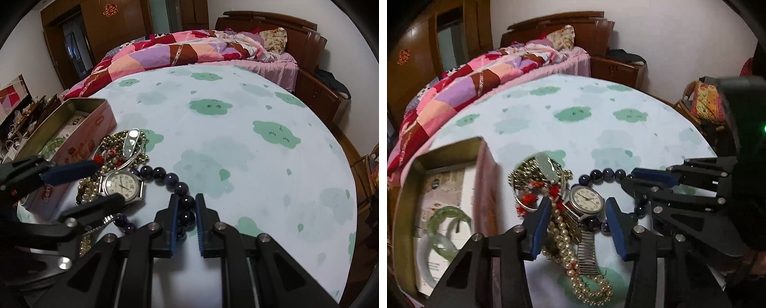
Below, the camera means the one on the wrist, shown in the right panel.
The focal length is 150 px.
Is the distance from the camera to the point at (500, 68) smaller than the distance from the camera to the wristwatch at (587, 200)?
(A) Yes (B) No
B
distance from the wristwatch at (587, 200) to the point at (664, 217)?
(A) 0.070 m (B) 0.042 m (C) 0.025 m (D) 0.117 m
A
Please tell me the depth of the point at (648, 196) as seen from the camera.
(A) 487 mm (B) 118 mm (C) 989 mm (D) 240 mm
B
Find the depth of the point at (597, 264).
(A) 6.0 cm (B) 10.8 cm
B
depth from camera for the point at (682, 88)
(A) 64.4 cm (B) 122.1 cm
B
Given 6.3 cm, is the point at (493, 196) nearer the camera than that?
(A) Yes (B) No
B
